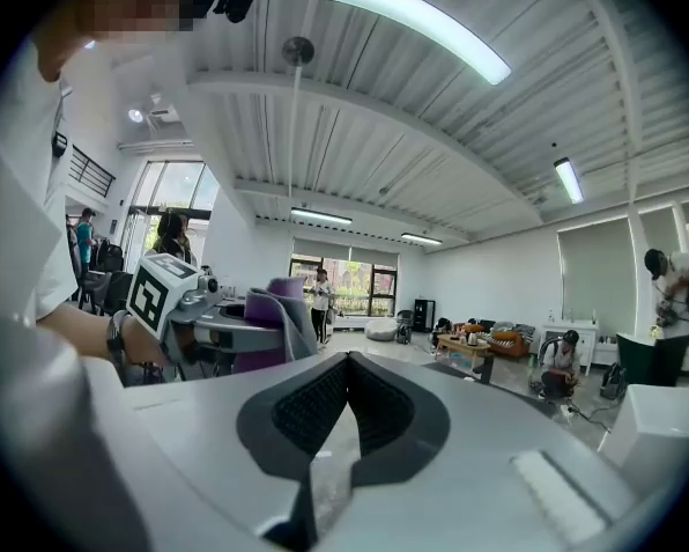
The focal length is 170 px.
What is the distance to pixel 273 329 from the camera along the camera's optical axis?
173mm

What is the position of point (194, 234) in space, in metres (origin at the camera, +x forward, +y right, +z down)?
(4.094, -4.354, -1.150)

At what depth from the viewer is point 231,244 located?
162.85 inches

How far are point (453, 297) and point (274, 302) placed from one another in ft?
17.690

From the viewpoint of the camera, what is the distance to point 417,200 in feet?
9.288

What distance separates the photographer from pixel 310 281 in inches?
195.68

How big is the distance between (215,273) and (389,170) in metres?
4.624

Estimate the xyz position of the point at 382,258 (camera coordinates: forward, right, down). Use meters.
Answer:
(5.394, 1.185, -0.545)

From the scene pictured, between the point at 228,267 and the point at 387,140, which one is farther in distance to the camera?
the point at 228,267

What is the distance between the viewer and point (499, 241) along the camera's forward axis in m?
3.264

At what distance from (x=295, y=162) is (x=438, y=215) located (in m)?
2.937

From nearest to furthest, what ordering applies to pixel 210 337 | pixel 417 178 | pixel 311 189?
pixel 210 337, pixel 417 178, pixel 311 189

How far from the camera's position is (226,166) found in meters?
2.022

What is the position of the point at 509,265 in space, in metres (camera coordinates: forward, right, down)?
(3.051, 3.738, -0.189)

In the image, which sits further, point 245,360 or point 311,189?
point 311,189

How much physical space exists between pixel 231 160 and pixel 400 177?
253.8 cm

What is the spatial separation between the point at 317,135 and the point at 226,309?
2.201m

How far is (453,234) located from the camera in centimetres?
376.7

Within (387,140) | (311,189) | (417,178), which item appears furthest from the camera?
(311,189)

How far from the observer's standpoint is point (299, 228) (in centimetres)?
467.4

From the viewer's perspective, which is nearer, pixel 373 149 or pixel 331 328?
pixel 373 149

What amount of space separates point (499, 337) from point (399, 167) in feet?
11.965

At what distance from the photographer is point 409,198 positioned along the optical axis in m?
2.794
